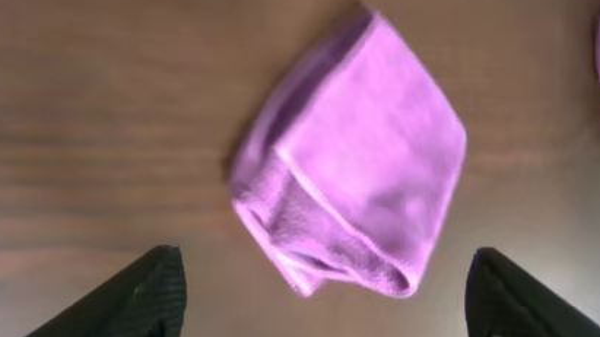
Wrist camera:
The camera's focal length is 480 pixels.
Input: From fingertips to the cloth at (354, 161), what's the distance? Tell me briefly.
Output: Distance from the fingertips to the cloth at (354, 161): 18.4 centimeters.
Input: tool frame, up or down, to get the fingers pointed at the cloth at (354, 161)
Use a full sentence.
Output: Move the gripper down.
